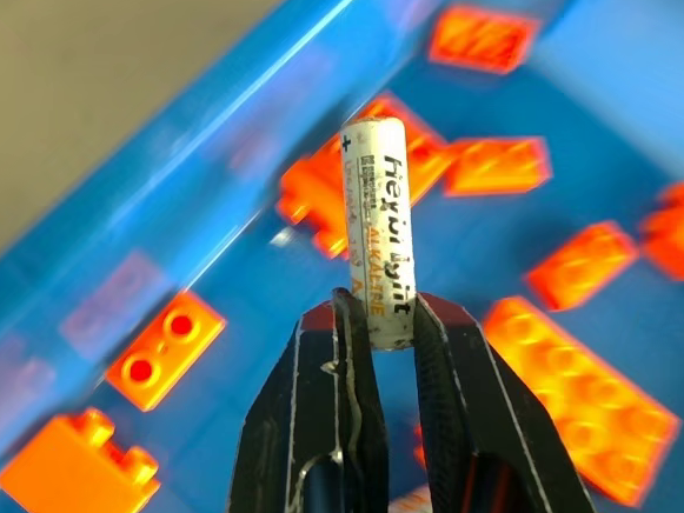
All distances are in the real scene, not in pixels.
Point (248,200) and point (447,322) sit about 8.4 cm from each other.
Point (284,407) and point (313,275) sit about 9.1 cm from each other.
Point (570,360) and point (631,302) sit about 4.1 cm from each other.
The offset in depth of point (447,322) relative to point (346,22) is -3.1 cm.
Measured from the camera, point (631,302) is 16.5 cm away.
